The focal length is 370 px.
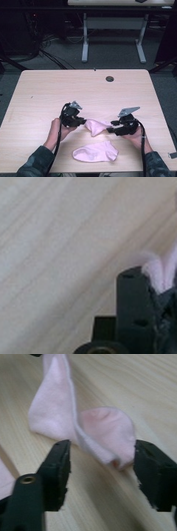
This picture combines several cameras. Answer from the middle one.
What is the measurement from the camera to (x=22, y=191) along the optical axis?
0.570ft

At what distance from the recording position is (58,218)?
0.555 ft

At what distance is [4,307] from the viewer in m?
0.150

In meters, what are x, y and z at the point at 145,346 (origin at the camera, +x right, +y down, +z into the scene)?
(0.013, 0.018, 0.078)

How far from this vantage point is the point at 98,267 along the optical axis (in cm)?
16.0

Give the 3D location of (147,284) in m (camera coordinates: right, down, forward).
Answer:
(0.017, 0.005, 0.100)

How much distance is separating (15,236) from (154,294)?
86 millimetres

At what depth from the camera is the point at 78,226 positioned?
16.8 cm

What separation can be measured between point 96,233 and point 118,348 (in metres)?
0.099

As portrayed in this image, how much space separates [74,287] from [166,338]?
2.85 inches

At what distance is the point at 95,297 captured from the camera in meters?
0.154

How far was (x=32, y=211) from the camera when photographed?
0.170 m

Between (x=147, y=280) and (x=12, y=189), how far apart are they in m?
0.096

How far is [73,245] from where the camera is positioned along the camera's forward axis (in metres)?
0.164

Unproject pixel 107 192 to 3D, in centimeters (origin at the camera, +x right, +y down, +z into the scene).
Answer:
(0.9, -3.5, 17.7)

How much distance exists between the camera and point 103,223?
0.557 feet

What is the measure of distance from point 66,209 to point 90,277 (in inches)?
1.38
